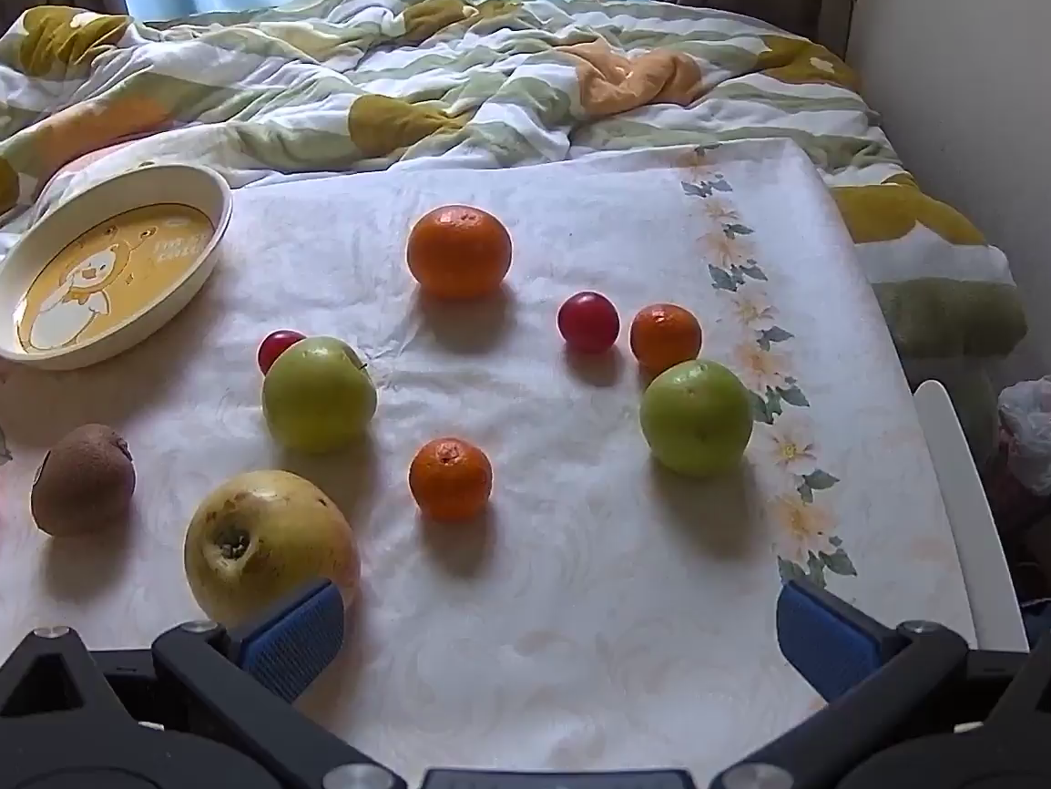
Query: Answer true or false: the small red fruit seen at (589, 322) is to the right of the kiwi.
Result: true
Query: Which way would you flick the kiwi, left or right from the camera's view, to widen its gap to the small red fruit seen at (589, 322)?
Result: left
Query: If the photo were read like a map with north at the top, which of the small red fruit seen at (589, 322) or the kiwi would be further south?
Result: the kiwi
